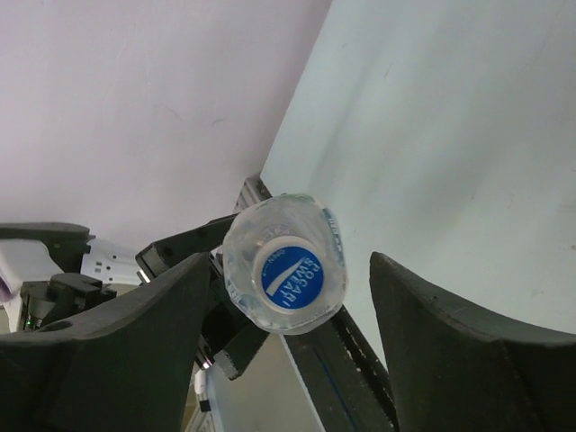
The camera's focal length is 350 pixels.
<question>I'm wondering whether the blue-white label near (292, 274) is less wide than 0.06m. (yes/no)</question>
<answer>Yes</answer>
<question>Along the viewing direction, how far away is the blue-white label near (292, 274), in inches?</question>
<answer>6.0in</answer>
